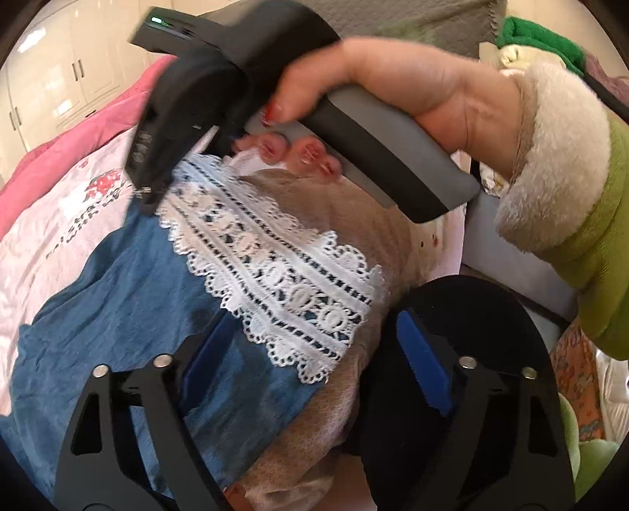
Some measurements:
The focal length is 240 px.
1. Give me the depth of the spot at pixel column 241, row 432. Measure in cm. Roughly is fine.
10
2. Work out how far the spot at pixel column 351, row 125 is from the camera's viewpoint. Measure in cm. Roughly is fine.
11
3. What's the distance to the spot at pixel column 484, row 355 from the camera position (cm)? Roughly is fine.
10
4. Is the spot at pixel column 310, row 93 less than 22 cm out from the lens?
Yes
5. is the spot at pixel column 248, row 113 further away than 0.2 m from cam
No
